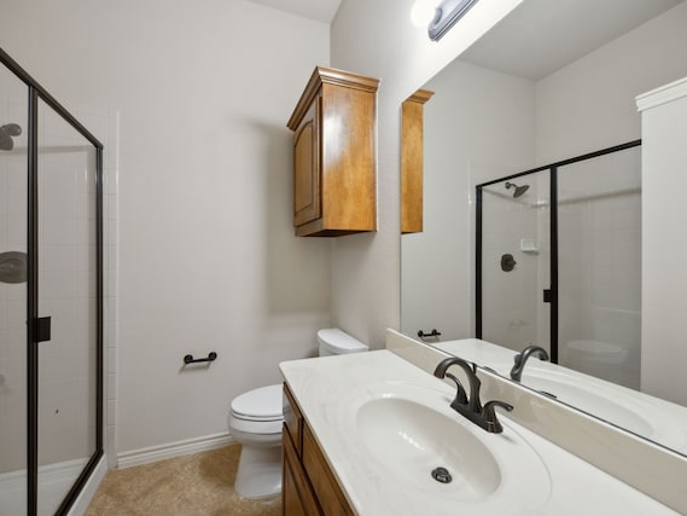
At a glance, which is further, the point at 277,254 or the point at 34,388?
the point at 277,254

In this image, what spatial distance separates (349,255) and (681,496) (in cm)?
142

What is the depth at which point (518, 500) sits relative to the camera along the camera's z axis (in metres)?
0.52

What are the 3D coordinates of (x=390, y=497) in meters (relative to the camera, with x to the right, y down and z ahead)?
(0.08, 0.41, 0.52)

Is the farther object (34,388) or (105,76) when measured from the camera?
(105,76)

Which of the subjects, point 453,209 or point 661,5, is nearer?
point 661,5

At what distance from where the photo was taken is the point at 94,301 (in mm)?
1543

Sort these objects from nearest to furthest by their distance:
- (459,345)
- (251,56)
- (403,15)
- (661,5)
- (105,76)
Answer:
(661,5)
(459,345)
(403,15)
(105,76)
(251,56)

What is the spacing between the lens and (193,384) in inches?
68.8

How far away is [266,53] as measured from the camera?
188 cm

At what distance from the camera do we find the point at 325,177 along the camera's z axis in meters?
1.36

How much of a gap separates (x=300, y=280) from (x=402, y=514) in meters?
1.58

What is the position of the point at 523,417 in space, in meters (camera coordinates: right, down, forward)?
(0.44, 0.39, 0.75)

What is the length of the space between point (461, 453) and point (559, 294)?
449 mm

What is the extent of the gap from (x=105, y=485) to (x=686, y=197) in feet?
7.84

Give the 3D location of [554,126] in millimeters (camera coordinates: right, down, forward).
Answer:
(503, -315, 743)

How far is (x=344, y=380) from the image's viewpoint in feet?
3.29

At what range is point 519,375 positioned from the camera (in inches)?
31.4

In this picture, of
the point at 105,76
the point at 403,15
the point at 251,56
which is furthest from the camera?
the point at 251,56

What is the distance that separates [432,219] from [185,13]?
74.3 inches

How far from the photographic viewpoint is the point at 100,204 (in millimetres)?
1558

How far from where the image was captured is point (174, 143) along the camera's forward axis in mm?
1684

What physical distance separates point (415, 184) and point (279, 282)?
111 centimetres
